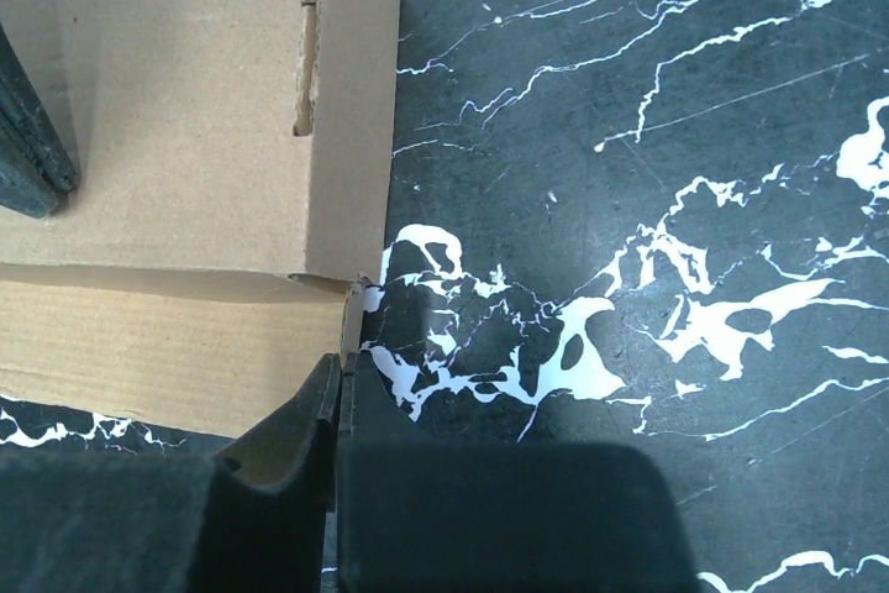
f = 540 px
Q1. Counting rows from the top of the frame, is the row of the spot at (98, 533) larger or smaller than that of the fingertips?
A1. larger

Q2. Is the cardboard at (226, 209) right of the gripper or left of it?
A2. left

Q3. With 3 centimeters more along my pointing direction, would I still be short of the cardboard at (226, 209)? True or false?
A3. false

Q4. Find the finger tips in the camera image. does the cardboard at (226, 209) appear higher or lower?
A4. higher

